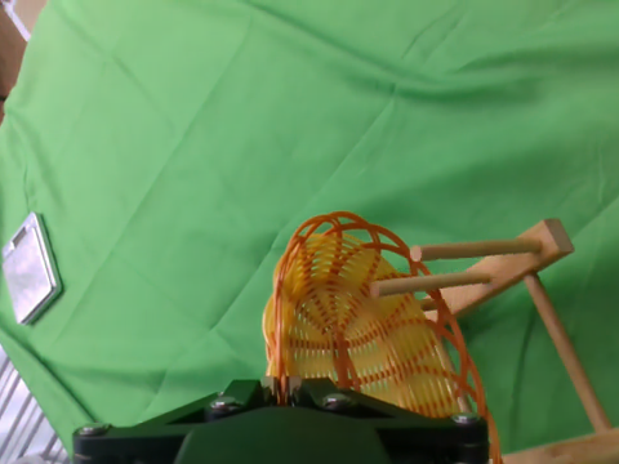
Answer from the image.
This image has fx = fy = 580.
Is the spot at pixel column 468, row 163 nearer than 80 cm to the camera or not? yes
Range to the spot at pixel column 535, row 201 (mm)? 405
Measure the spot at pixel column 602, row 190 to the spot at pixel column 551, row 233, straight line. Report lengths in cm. 10.8
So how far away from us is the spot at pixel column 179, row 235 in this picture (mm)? 626
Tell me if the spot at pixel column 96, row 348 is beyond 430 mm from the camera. yes
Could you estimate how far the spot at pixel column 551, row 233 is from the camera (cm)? 30.0
